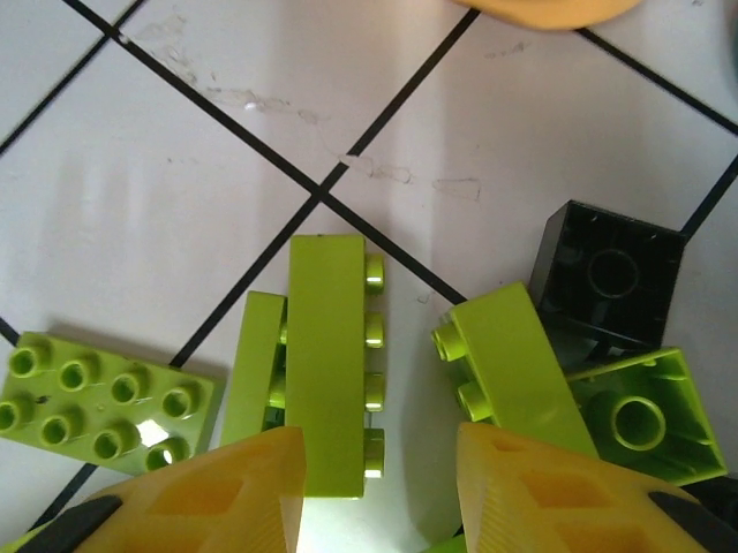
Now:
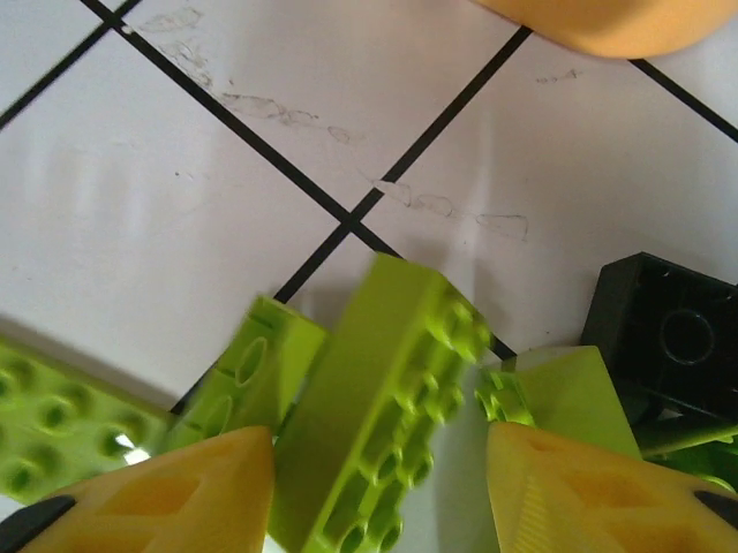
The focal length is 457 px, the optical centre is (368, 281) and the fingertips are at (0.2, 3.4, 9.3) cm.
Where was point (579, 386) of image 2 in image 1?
[510, 323]
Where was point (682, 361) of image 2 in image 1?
[608, 295]
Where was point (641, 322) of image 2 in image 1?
[571, 262]
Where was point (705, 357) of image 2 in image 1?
[630, 291]
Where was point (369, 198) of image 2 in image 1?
[336, 171]
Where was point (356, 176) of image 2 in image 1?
[324, 153]
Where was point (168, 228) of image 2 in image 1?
[164, 208]
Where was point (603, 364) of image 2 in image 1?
[530, 300]
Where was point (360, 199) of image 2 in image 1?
[328, 173]
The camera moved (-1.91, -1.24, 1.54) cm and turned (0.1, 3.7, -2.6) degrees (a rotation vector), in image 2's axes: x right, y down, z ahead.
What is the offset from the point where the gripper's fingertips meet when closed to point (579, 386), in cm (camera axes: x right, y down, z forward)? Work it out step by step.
Match in image 1: (510, 323)
Lens distortion: small
With the camera's turn undone = (510, 323) rotated by (-0.1, -3.7, 2.6) degrees = (476, 329)
Disparity in x = 476 - 579 = -103 px
Pixels from centre = 476 - 368 = 108 px
Depth = (focal length * move right - pixels from centre * move ahead) / disparity = (457 * (-1.91) - 108 * 1.54) / (-103) = (-872.87 - 166.32) / (-103) = -1039.19 / (-103) = 10.1 cm
Right of the camera = (x - centre x) * depth / focal length = (579 - 368) * 10.1 / 457 = 4.7 cm
Down from the camera = (y - centre y) * depth / focal length = (386 - 281) * 10.1 / 457 = 2.3 cm
From the fingertips = (right, down, depth) - fingertips = (4.7, 2.3, 10.1) - (0.2, 3.4, 9.3) = (4.5, -1.1, 0.8) cm
Would closing now pinch that exact spot? maybe
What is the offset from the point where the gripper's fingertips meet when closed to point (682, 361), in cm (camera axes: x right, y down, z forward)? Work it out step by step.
Match in image 1: (608, 295)
Lens distortion: small
With the camera's turn undone = (608, 295) rotated by (-0.1, -3.7, 2.6) degrees = (571, 305)
Disparity in x = 571 - 682 = -111 px
Pixels from centre = 571 - 368 = 203 px
Depth = (focal length * move right - pixels from centre * move ahead) / disparity = (457 * (-1.91) - 203 * 1.54) / (-111) = (-872.87 - 312.62) / (-111) = -1185.49 / (-111) = 10.7 cm
Right of the camera = (x - centre x) * depth / focal length = (682 - 368) * 10.7 / 457 = 7.4 cm
Down from the camera = (y - centre y) * depth / focal length = (361 - 281) * 10.7 / 457 = 1.9 cm
From the fingertips = (right, down, depth) - fingertips = (7.4, 1.9, 10.7) - (0.2, 3.4, 9.3) = (7.2, -1.5, 1.4) cm
Would closing now pinch that exact spot? no
